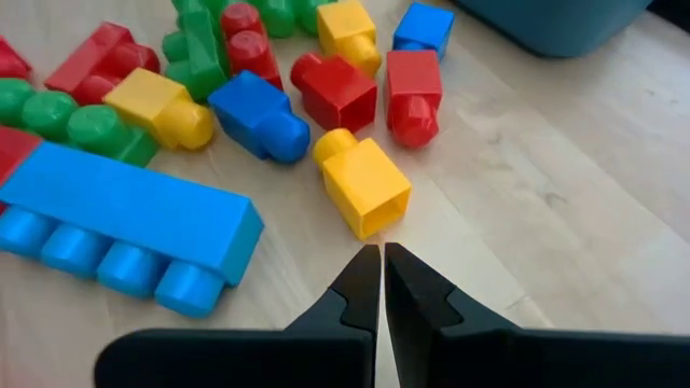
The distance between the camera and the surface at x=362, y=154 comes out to seven inches.
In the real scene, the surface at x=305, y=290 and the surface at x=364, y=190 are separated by two inches, point to point.
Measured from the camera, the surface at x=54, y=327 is seven inches away.
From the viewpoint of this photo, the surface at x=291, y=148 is eight inches away.
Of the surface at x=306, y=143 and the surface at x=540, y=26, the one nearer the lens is the surface at x=306, y=143.
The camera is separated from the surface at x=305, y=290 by seven inches.
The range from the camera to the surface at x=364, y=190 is seven inches.
